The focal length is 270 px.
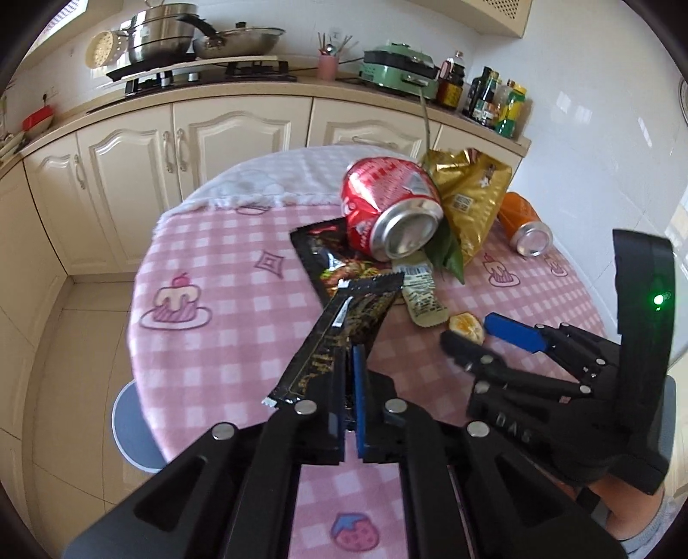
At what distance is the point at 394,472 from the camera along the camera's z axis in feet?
0.366

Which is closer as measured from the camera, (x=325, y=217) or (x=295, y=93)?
(x=325, y=217)

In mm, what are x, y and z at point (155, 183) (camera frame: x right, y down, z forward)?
(-618, -335, 643)

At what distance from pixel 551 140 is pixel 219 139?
43.88 inches

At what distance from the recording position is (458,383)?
156 mm

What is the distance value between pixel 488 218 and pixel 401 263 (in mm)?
106

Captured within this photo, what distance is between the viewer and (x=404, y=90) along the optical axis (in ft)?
2.243

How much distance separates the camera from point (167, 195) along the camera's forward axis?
0.688 meters

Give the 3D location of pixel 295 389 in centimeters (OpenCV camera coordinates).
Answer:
(-2.4, 4.9, 11.9)

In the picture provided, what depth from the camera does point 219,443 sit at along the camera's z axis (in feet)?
0.192

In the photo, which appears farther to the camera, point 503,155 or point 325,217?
point 503,155

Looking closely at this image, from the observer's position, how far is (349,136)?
0.688 metres

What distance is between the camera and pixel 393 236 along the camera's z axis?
7.42 inches

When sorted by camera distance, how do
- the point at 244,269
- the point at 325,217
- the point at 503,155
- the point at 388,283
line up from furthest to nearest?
the point at 503,155 → the point at 325,217 → the point at 244,269 → the point at 388,283

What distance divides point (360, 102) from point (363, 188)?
582 mm

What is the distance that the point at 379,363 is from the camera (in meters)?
0.158

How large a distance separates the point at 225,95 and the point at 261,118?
0.421ft
